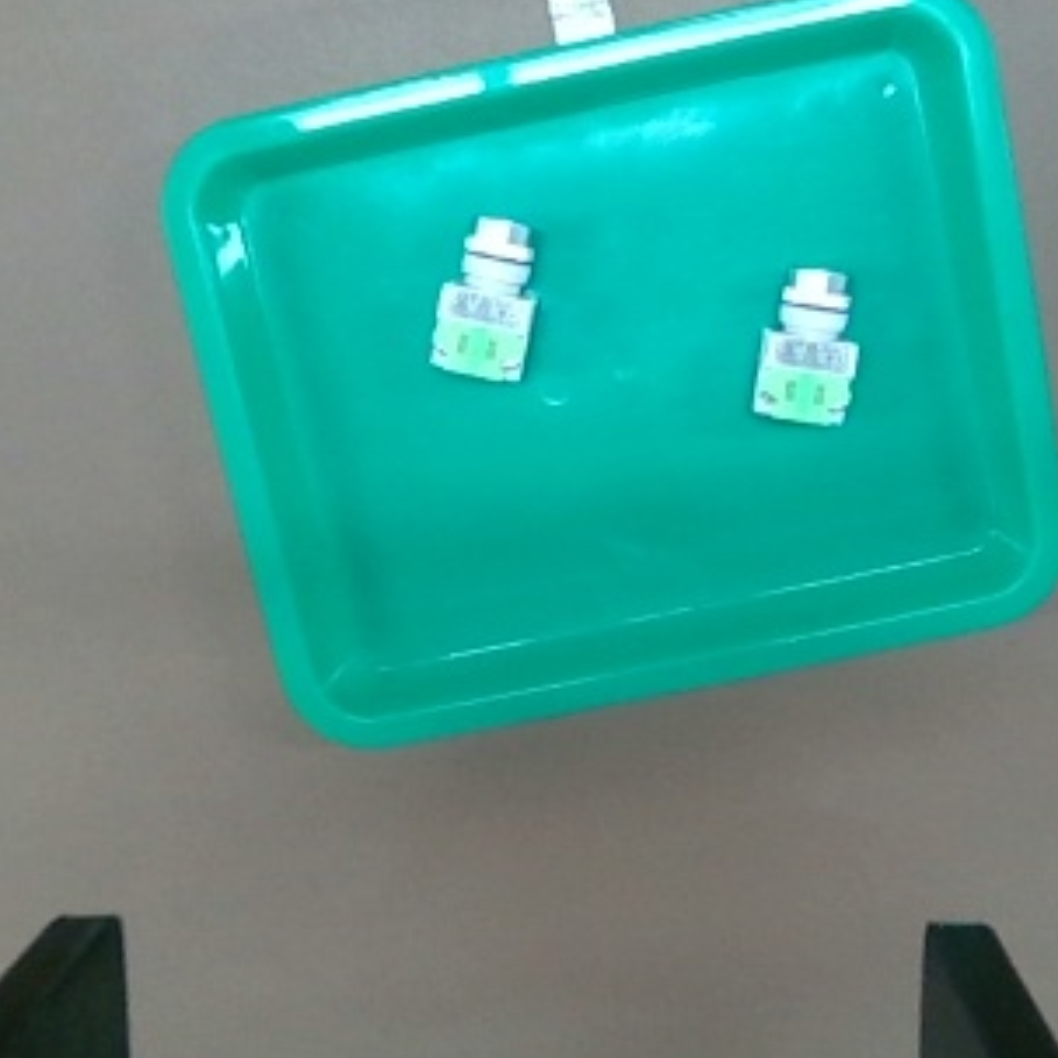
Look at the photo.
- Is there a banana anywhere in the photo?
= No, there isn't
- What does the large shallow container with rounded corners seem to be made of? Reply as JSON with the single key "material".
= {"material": "plastic"}
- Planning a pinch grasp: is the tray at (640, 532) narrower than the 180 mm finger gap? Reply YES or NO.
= NO
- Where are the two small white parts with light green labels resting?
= In the green tray
